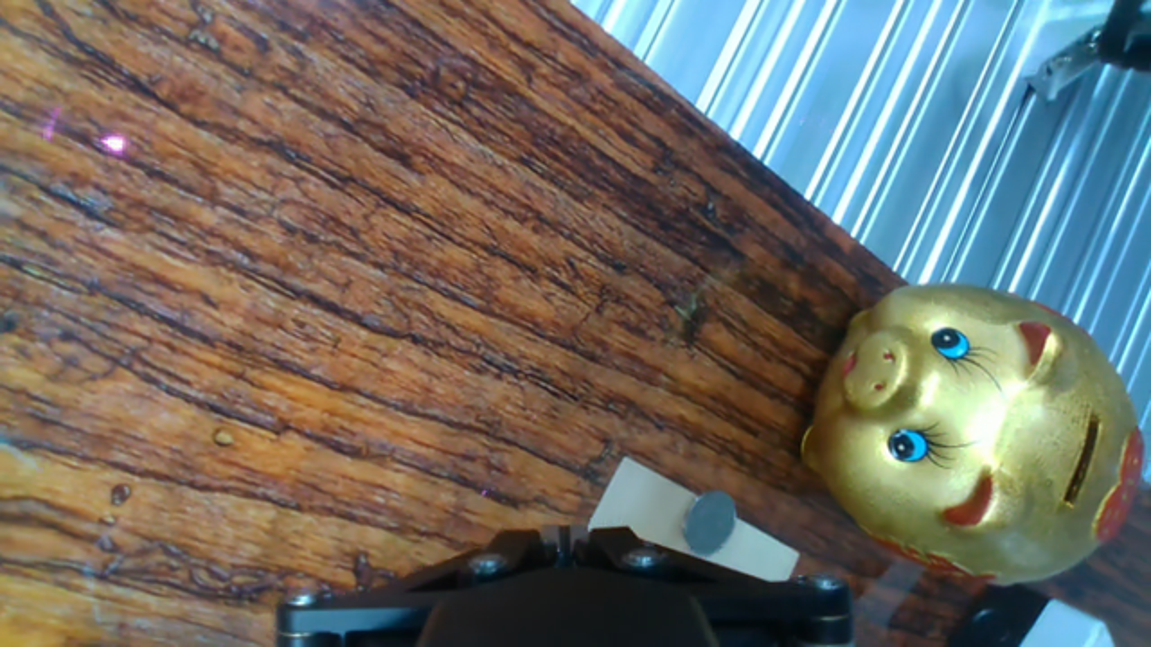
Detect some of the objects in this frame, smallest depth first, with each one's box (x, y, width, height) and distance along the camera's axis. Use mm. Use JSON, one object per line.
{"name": "gray round disc", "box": [683, 491, 54, 64], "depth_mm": 305}
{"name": "gold piggy bank", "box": [802, 286, 342, 298], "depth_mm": 320}

